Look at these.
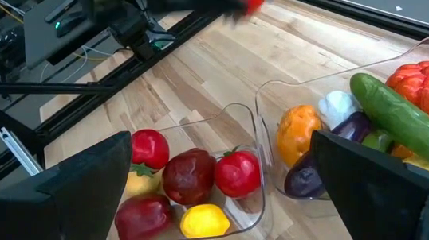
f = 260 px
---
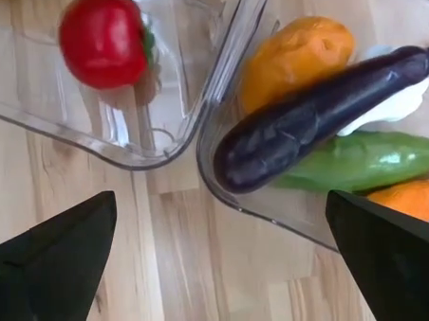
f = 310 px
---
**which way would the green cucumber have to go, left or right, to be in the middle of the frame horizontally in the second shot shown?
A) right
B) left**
B)

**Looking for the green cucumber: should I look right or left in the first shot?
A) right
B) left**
A)

